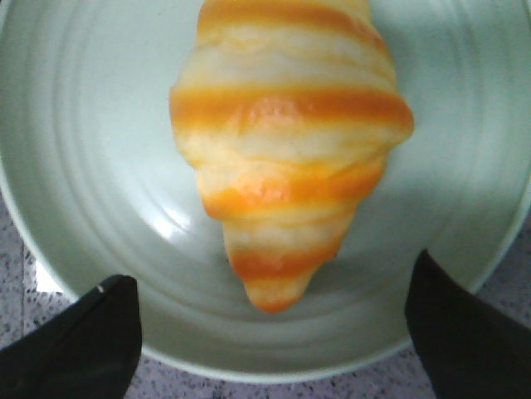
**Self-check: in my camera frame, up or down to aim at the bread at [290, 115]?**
up

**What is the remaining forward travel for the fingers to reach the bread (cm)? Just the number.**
2.1

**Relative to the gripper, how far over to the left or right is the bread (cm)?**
right 0.5

